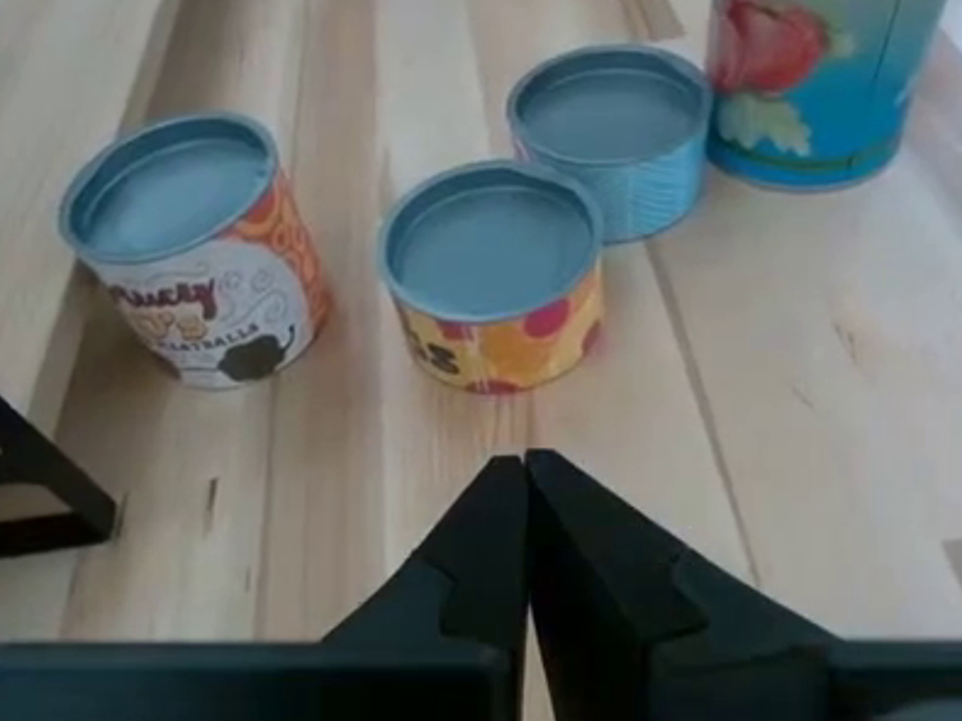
Edge to edge, how wide is the blue can located at column 610, row 108? Tell me briefly.
The blue can located at column 610, row 108: about 6.8 cm.
How far away does the blue can located at column 610, row 108 sit from the point where this was shot? Tell me briefly.
25.9 cm from the camera.
